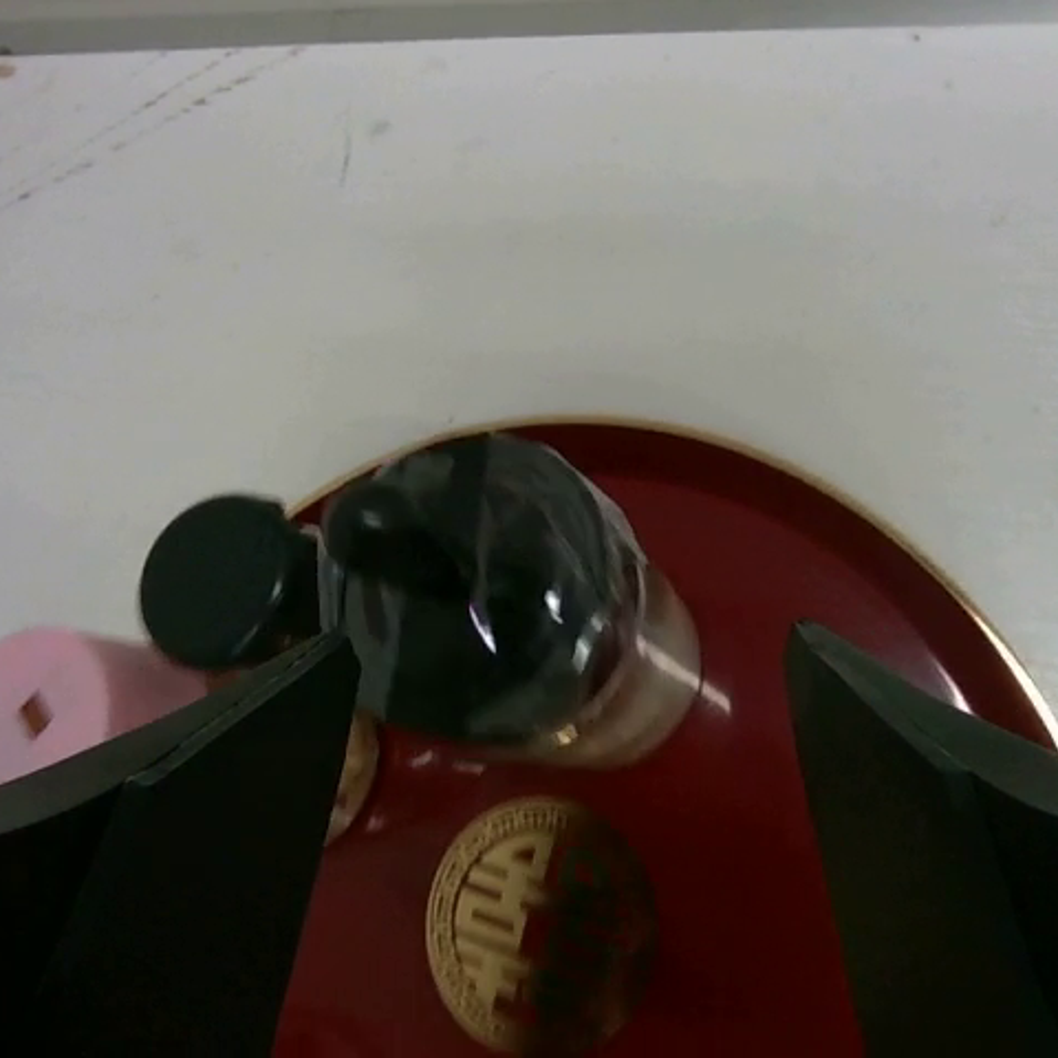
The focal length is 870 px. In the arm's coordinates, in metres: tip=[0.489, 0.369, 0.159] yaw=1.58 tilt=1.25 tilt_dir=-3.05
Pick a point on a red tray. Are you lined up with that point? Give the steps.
Red tray: pixel (721, 968)
Spot straight below the gripper: (595, 670)
Error right in the picture ≈ 0.005 m
Error up in the picture ≈ -0.062 m
Picture right, in the arm's axes = (cos(yaw), sin(yaw)) = (cos(1.58), sin(1.58)) = (-0.009, 1.000)
Picture up, in the arm's axes = (-sin(yaw), cos(yaw)) = (-1.000, -0.009)
Move = error right × picture right + error up × picture up = 0.005 × (-0.009, 1.000) + (-0.062) × (-1.000, -0.009) = (0.062, 0.006) m
Goal = tip + move = (0.489, 0.369) + (0.062, 0.006) = (0.551, 0.375) m
Length of the move = √(0.062² + 0.006²) = 0.062 m
Lined up (within 0.02 m)? 0.062 ≥ 0.02, so no
